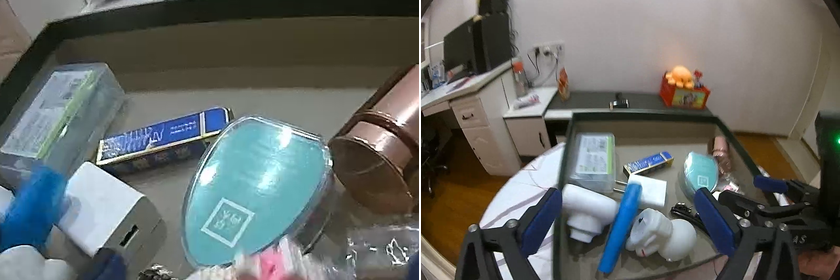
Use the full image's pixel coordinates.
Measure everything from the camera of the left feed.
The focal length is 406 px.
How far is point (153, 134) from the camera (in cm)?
21.7
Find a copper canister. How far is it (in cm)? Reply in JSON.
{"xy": [402, 144], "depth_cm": 15.0}
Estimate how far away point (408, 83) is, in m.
0.166
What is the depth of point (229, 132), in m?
0.174
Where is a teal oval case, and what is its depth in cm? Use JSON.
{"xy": [252, 190], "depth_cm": 15.8}
